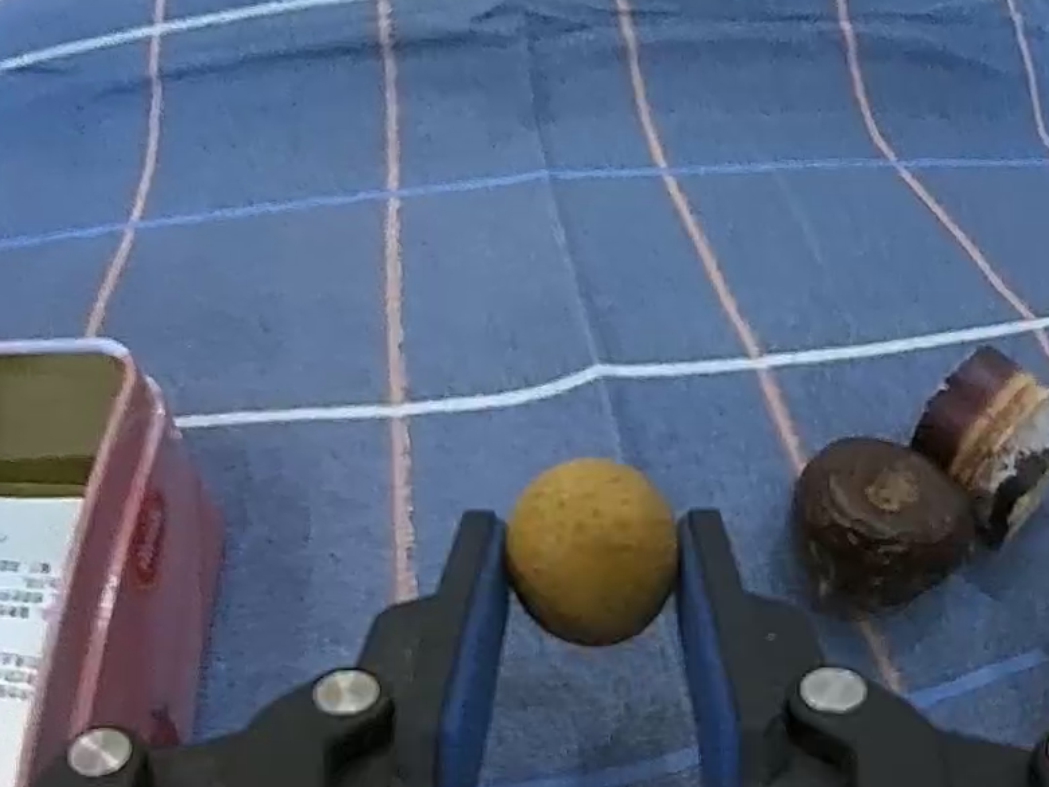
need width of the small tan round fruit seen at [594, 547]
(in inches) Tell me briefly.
Just about 0.9 inches.

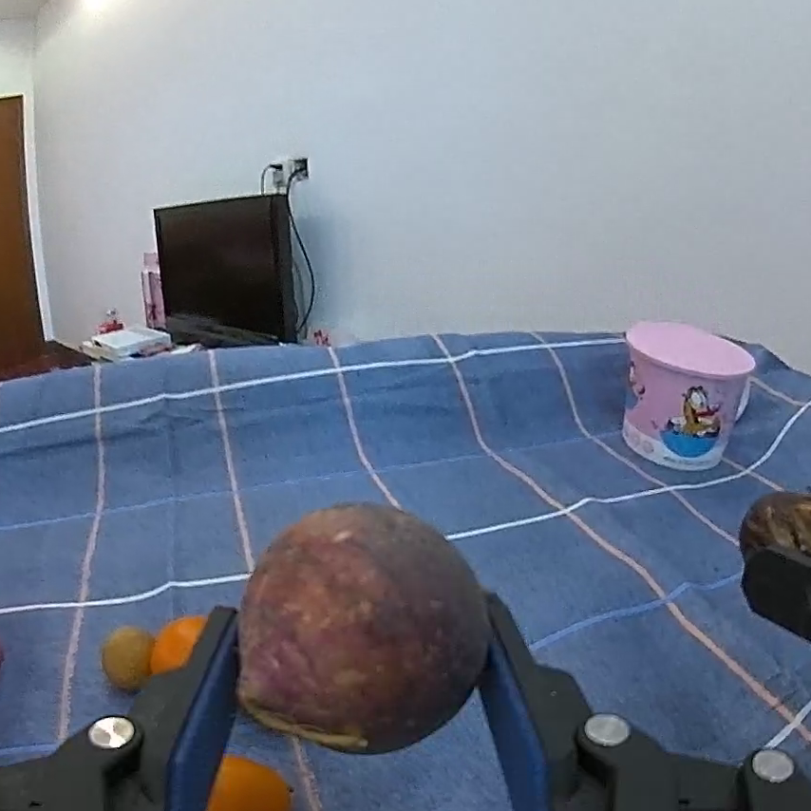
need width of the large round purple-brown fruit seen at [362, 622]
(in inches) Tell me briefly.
Just about 1.8 inches.

